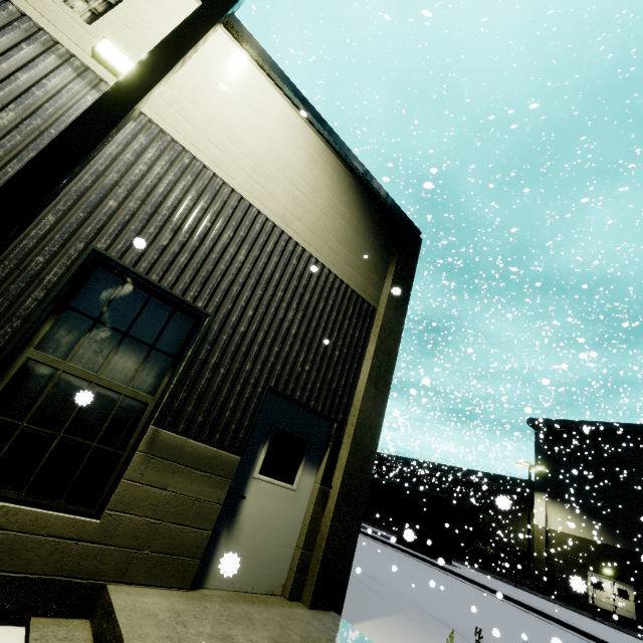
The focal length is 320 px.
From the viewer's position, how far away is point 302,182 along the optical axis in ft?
19.5

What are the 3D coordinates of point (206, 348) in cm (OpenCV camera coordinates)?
(-154, 36, 430)

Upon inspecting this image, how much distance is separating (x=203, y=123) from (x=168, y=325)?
10.2 feet

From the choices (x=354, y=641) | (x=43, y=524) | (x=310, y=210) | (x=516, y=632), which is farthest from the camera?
(x=516, y=632)

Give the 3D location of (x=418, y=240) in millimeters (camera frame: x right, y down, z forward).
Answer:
(2387, -1991, 7914)

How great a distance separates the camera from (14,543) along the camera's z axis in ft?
9.51

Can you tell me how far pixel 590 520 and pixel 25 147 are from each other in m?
43.8

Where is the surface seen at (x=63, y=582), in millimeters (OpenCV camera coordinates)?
(-2453, 2482, 3061)

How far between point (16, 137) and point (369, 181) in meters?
5.79

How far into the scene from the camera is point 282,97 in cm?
597

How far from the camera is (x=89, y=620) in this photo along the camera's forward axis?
3.12 m

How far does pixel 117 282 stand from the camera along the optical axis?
3.88 meters

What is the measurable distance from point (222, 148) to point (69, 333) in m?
3.38

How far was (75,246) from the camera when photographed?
3551mm

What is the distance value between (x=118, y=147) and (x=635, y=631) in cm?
3067

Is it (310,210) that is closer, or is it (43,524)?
(43,524)

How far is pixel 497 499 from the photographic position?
4176 millimetres

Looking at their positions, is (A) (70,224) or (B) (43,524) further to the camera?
(A) (70,224)

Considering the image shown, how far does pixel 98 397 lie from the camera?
3.59 metres

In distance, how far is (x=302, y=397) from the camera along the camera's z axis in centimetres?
518

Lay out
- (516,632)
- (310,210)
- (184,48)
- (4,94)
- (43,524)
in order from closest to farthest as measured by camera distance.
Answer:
(184,48) → (43,524) → (4,94) → (310,210) → (516,632)

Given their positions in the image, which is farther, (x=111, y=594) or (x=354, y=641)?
(x=354, y=641)

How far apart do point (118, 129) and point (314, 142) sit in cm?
468
